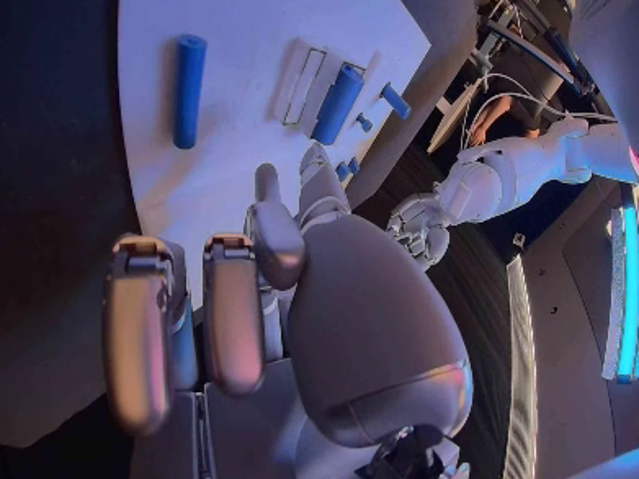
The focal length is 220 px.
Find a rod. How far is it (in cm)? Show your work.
Pixel: (190, 87)
Edge pixels: (186, 148), (192, 35)
Span in pixels = sqrt((192 - 186)^2 + (148 - 35)^2) = 113 px
Actual span: about 5.0 cm
Depth = focal length * actual span / span in pixels = 220 * 5.0 / 113 = 9.7 cm
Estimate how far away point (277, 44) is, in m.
0.13
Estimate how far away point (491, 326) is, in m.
1.59
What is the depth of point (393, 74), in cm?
26.5
